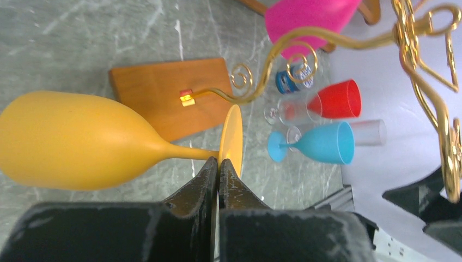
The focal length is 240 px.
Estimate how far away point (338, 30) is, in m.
0.280
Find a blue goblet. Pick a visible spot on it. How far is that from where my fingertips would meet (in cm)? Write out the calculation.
Where the fingertips would meet: at (220, 160), depth ≈ 14.9 cm
Blue goblet: at (326, 143), depth ≈ 43.9 cm
Forward = object depth - fingertip depth = 43.9 - 14.9 = 29.0 cm
Right of the fingertips ≈ 18.6 cm
Down from the fingertips ≈ 0.3 cm
Total distance = √(forward² + right² + down²) = √(29.0² + 18.6² + 0.3²) = 34.5 cm
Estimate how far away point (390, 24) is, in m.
0.716
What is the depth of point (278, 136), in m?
0.576
